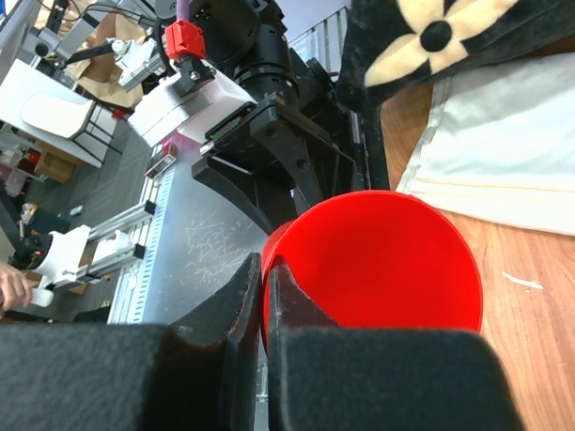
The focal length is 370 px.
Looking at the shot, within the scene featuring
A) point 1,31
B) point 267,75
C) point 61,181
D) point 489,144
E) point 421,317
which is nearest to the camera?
point 421,317

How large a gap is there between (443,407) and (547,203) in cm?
38.5

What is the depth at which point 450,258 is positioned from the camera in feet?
0.502

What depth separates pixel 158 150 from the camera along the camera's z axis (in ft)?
3.089

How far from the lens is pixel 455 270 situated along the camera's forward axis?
15.2 centimetres

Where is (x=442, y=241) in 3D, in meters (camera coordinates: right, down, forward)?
(0.064, 0.011, 0.152)

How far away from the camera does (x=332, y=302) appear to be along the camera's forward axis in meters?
0.171

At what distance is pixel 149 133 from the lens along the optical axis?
222 millimetres

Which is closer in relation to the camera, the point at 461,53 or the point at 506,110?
the point at 461,53

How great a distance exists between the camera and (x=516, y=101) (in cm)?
39.9

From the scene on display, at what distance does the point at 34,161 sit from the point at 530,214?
571.4 centimetres

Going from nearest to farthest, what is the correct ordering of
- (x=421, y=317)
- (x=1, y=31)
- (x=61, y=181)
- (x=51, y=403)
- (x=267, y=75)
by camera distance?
(x=51, y=403) → (x=421, y=317) → (x=267, y=75) → (x=1, y=31) → (x=61, y=181)

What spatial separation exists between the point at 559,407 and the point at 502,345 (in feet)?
0.183

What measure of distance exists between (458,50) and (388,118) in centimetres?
17.0

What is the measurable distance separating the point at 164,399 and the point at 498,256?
1.279ft

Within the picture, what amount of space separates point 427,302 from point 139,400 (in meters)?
0.151

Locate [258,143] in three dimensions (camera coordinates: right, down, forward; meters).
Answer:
(-0.021, -0.053, 0.266)

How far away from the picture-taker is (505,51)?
0.384 m

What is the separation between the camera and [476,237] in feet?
1.239

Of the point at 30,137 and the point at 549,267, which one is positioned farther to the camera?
the point at 30,137

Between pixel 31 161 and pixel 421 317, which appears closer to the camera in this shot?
pixel 421 317

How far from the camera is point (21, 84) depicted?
3.287 metres

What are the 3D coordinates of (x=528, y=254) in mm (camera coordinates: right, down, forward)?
(226, 37, 342)
